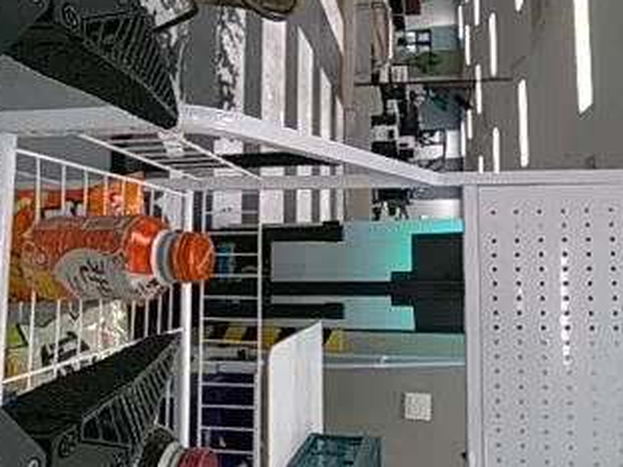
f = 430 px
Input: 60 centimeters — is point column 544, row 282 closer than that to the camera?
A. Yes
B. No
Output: A
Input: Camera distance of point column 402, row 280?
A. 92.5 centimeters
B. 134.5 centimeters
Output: B
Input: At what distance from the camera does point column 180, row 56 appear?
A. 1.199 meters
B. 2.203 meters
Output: B
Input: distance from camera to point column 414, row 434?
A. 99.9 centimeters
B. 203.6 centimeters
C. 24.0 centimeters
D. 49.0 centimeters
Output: B
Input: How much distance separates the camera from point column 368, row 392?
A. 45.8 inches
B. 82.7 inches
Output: B
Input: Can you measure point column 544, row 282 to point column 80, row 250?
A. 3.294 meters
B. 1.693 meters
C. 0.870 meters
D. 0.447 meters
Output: D
